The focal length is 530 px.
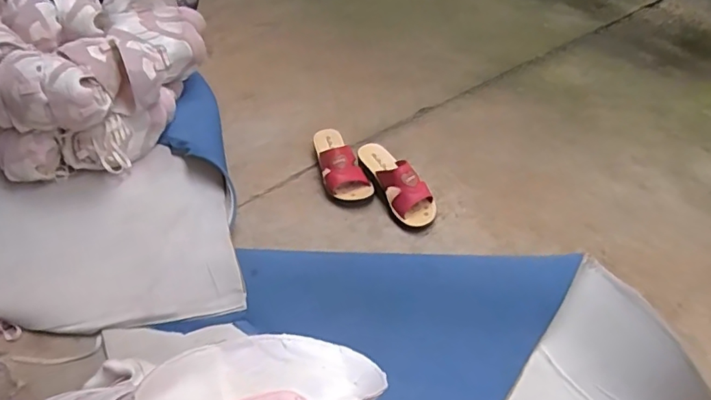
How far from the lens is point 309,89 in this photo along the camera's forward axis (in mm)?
1373

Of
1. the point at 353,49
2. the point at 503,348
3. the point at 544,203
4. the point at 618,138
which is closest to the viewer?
the point at 503,348

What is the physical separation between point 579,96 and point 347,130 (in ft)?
1.83

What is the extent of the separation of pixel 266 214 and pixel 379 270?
0.930ft

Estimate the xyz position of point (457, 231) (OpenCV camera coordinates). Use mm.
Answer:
(191, 59, 1002)

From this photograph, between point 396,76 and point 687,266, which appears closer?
point 687,266

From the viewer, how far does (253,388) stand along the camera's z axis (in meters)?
0.52

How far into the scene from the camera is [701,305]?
2.855ft

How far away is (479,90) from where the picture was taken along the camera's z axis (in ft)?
4.29

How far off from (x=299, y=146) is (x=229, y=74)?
1.296ft

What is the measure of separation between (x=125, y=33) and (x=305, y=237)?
1.910ft

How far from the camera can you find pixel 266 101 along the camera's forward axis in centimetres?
134.6

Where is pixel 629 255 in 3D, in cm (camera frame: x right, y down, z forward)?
(48.4, 9.9, 94.2)

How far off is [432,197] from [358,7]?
2.685 feet

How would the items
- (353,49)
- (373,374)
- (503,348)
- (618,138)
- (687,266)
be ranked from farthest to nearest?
(353,49) > (618,138) > (687,266) > (503,348) > (373,374)

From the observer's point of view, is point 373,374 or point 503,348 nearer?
point 373,374

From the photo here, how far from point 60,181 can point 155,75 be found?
32.9 cm

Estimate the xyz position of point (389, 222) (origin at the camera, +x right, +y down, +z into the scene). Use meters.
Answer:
(0.065, 0.042, 1.017)

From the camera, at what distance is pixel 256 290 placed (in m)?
0.92

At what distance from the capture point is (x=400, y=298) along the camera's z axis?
885mm

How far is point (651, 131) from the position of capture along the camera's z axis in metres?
1.16

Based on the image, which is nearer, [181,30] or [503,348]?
[503,348]

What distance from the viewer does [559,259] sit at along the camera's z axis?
85.3 cm
